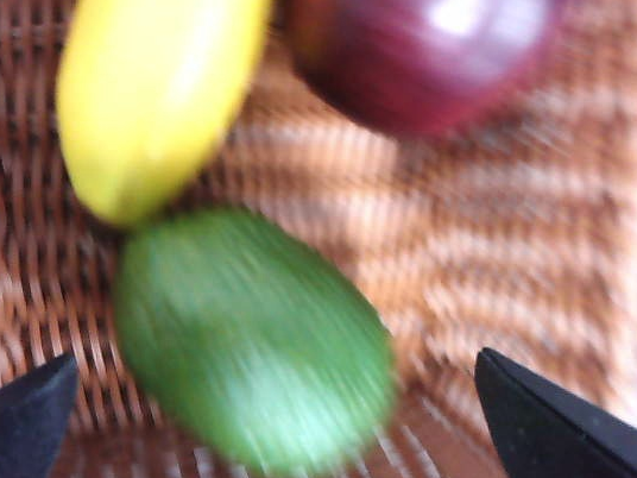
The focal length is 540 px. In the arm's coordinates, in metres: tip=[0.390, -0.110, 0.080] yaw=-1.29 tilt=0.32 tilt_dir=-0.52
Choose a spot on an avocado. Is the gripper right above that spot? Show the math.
Avocado: pixel (252, 341)
Spot straight below the gripper: (283, 365)
Gap right in the picture ≈ -0.007 m
Gap up in the picture ≈ 0.007 m
Picture right, in the arm's axes = (cos(yaw), sin(yaw)) = (cos(-1.29), sin(-1.29)) = (0.277, -0.961)
Picture up, in the arm's axes = (-sin(yaw), cos(yaw)) = (0.961, 0.277)
Move = gap right × picture right + gap up × picture up = -0.007 × (0.277, -0.961) + 0.007 × (0.961, 0.277) = (0.005, 0.009) m
New position = tip + move = (0.390, -0.110) + (0.005, 0.009) = (0.395, -0.101) m
Distance to move = √(0.005² + 0.009²) = 0.010 m
Lined up (within 0.02 m)? 0.010 < 0.02, so yes
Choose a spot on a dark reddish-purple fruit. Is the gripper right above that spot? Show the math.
Dark reddish-purple fruit: pixel (430, 27)
Spot straight below the gripper: (283, 365)
Gap right in the picture ≈ 0.028 m
Gap up in the picture ≈ 0.073 m
Picture right, in the arm's axes = (cos(yaw), sin(yaw)) = (cos(-1.29), sin(-1.29)) = (0.277, -0.961)
Picture up, in the arm's axes = (-sin(yaw), cos(yaw)) = (0.961, 0.277)
Move = gap right × picture right + gap up × picture up = 0.028 × (0.277, -0.961) + 0.073 × (0.961, 0.277) = (0.078, -0.007) m
New position = tip + move = (0.390, -0.110) + (0.078, -0.007) = (0.468, -0.117) m
Distance to move = √(0.078² + (-0.007)²) = 0.078 m
Lined up (within 0.02 m)? 0.078 ≥ 0.02, so no
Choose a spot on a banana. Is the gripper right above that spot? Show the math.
Banana: pixel (157, 56)
Spot straight below the gripper: (283, 365)
Gap right in the picture ≈ -0.025 m
Gap up in the picture ≈ 0.069 m
Picture right, in the arm's axes = (cos(yaw), sin(yaw)) = (cos(-1.29), sin(-1.29)) = (0.277, -0.961)
Picture up, in the arm's axes = (-sin(yaw), cos(yaw)) = (0.961, 0.277)
Move = gap right × picture right + gap up × picture up = -0.025 × (0.277, -0.961) + 0.069 × (0.961, 0.277) = (0.059, 0.043) m
New position = tip + move = (0.390, -0.110) + (0.059, 0.043) = (0.449, -0.067) m
Distance to move = √(0.059² + 0.043²) = 0.073 m
Lined up (within 0.02 m)? 0.073 ≥ 0.02, so no
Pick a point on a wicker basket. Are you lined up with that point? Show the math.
Wicker basket: pixel (483, 224)
Spot straight below the gripper: (283, 365)
Gap right in the picture ≈ 0.072 m
Gap up in the picture ≈ 0.026 m
Picture right, in the arm's axes = (cos(yaw), sin(yaw)) = (cos(-1.29), sin(-1.29)) = (0.277, -0.961)
Picture up, in the arm's axes = (-sin(yaw), cos(yaw)) = (0.961, 0.277)
Move = gap right × picture right + gap up × picture up = 0.072 × (0.277, -0.961) + 0.026 × (0.961, 0.277) = (0.045, -0.062) m
New position = tip + move = (0.390, -0.110) + (0.045, -0.062) = (0.435, -0.172) m
Distance to move = √(0.045² + (-0.062)²) = 0.077 m
Lined up (within 0.02 m)? 0.077 ≥ 0.02, so no
